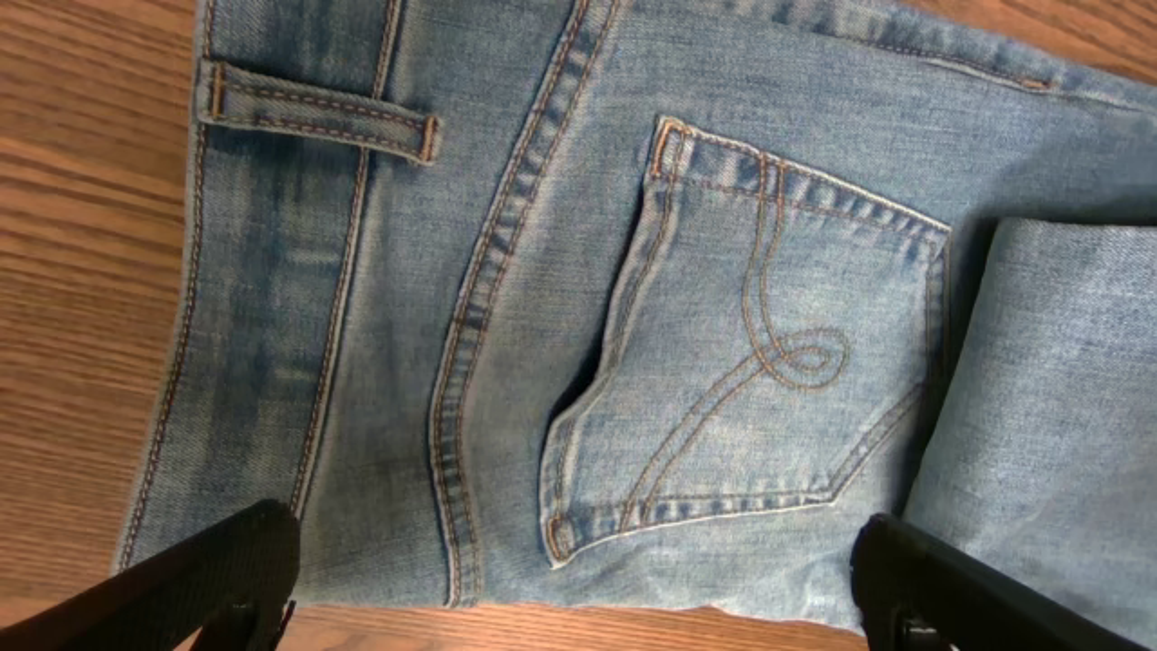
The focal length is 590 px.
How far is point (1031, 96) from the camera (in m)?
0.19
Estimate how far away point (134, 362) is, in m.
0.19
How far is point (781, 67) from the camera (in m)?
0.15
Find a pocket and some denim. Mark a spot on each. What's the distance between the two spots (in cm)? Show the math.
Pocket: at (772, 337), depth ≈ 20.2 cm
Denim: at (592, 226), depth ≈ 16.2 cm
Gap across the image ≈ 7.0 cm
Depth gap = 20.2 − 16.2 = 4.0 cm
Straight-line distance = √(gap across the image² + depth gap²) = √(7.0² + 4.0²) = 8.1 cm
